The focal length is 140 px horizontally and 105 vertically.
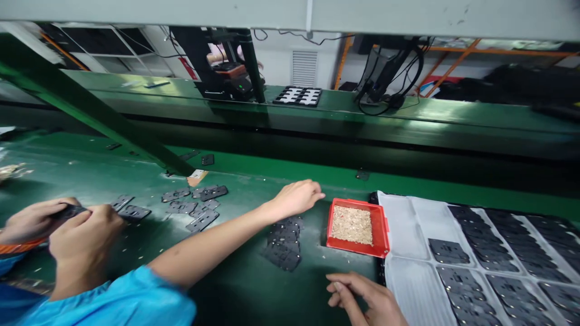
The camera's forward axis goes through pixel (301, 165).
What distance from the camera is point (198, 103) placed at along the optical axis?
0.941 m

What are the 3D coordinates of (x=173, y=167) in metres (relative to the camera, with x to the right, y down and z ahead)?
(-0.409, 0.010, 0.450)

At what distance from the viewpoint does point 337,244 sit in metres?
0.328

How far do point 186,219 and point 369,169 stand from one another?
23.63 inches

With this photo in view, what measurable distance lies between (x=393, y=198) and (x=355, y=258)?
0.734ft

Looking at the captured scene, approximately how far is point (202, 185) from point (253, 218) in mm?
307

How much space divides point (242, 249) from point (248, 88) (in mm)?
1044

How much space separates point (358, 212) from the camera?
39.1 centimetres

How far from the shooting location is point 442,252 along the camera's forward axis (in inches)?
12.54

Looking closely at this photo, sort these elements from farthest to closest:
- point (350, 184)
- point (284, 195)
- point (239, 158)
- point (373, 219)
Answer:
point (239, 158) → point (350, 184) → point (373, 219) → point (284, 195)

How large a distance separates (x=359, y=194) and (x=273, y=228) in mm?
278

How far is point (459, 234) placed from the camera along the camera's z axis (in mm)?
348

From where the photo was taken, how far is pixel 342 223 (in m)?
0.365

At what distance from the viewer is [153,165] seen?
50.9 centimetres

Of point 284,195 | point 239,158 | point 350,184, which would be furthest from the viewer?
point 239,158

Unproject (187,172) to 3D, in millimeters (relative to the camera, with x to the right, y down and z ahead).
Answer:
(-375, 31, 467)

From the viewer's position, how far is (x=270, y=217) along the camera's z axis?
248mm

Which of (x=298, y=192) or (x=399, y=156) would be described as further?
(x=399, y=156)

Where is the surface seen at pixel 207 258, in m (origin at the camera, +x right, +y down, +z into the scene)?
(-0.140, 0.184, 0.211)

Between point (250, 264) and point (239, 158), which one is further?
point (239, 158)

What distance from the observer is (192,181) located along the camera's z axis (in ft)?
1.508

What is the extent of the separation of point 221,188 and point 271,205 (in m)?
0.256

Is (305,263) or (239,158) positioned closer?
(305,263)
